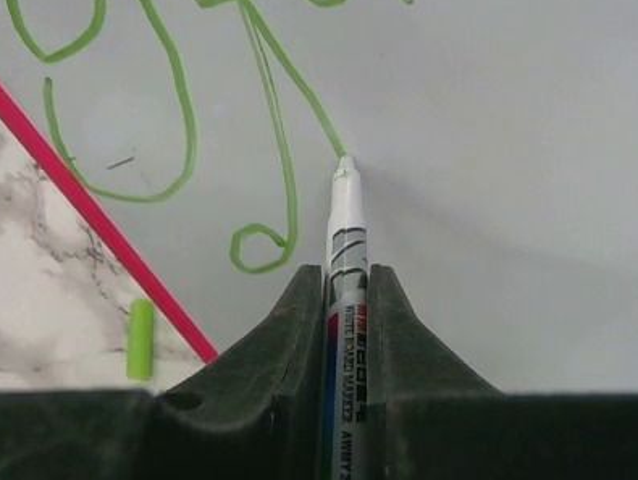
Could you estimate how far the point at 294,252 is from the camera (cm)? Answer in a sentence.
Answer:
The distance from the camera to the point at 294,252 is 20.4 centimetres.
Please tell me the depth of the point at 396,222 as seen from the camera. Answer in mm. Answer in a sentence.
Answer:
The point at 396,222 appears at a camera distance of 197 millimetres.
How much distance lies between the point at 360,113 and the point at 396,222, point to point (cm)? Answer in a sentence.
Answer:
In the real scene, the point at 360,113 and the point at 396,222 are separated by 3.8 centimetres, point to point.
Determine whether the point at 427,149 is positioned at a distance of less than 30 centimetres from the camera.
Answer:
yes
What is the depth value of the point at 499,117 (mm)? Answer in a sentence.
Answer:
In this image, the depth of the point at 499,117 is roughly 176 millimetres.
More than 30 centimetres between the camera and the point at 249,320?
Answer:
no
